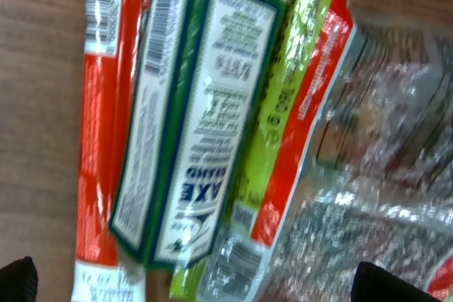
up or down, gripper frame, gripper line to the green packet near 214,21, how far
(1) 0.067 metres down
(2) 0.067 metres up
=> (2) 0.067 metres up
For alignment with the white printed label near 239,21, what lateral step should the arm take?
=> 0.013 metres to the right
How far in the gripper's pointing direction does the green packet near 214,21 lie beyond the fingertips?
(1) 0.049 metres
(2) 0.024 metres
(3) 0.101 metres
=> (2) 0.024 metres
How far does the hand have to reach forward to get level with the white printed label near 239,21?
(1) 0.015 metres
(2) 0.008 metres
(3) 0.050 metres
(4) 0.027 metres
=> (4) 0.027 metres
How far should you strafe to line up with the green packet near 214,21?
=> 0.005 metres to the right
